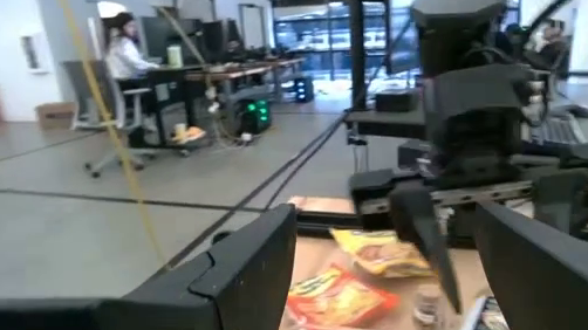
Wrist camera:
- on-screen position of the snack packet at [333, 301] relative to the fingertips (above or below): below
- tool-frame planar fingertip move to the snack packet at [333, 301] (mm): left 29, down 288
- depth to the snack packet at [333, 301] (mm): 475
